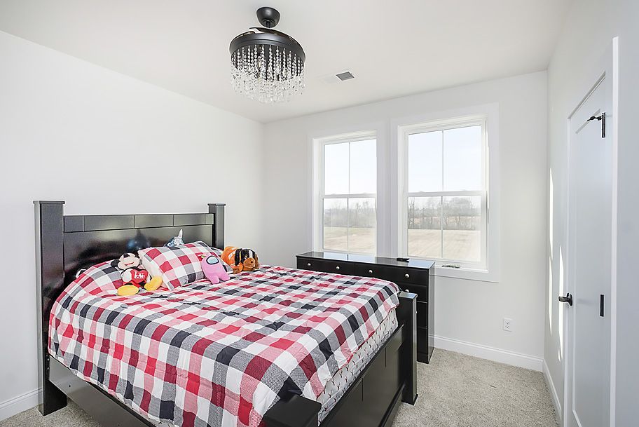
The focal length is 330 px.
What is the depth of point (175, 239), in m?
3.008
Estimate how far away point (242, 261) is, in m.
2.971
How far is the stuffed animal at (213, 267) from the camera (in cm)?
265.8
